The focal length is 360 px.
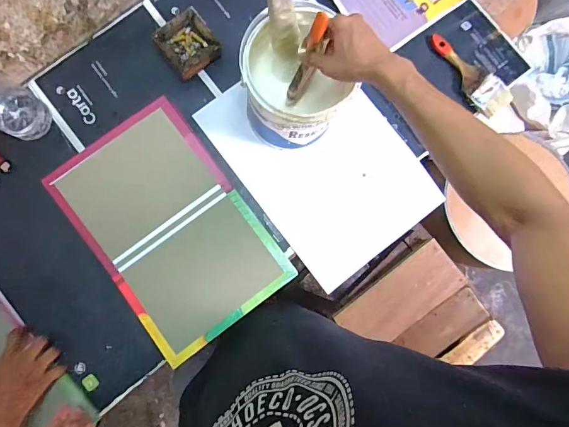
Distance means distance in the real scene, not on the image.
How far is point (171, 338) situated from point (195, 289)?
0.117 meters

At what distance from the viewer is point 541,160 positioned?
1.051 meters

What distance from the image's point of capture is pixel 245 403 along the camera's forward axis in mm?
384

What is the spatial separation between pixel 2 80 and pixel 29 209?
26.1 cm

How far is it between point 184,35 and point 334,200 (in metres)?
0.457

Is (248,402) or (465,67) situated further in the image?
(465,67)

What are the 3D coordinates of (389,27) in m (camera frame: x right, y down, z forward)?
(0.224, -0.400, 0.789)

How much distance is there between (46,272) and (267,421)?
58.4 centimetres

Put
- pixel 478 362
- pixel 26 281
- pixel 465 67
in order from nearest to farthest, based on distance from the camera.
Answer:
pixel 26 281
pixel 465 67
pixel 478 362

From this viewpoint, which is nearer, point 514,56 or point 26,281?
point 26,281

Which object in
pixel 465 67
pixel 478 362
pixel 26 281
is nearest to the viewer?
pixel 26 281

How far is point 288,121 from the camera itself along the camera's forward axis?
56.9cm

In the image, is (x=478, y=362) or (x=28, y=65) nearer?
(x=28, y=65)

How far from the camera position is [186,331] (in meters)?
0.796

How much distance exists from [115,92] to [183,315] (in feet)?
1.650

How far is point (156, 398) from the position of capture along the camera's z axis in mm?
1433

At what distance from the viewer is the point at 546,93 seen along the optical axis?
49.84 inches

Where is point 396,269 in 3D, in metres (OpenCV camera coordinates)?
(0.275, 0.140, 0.910)

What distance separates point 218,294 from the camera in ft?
2.677

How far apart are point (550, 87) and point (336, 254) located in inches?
41.75

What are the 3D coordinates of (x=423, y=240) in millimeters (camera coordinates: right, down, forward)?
(345, 68, 919)

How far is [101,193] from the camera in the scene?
26.92 inches

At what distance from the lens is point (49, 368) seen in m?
0.621
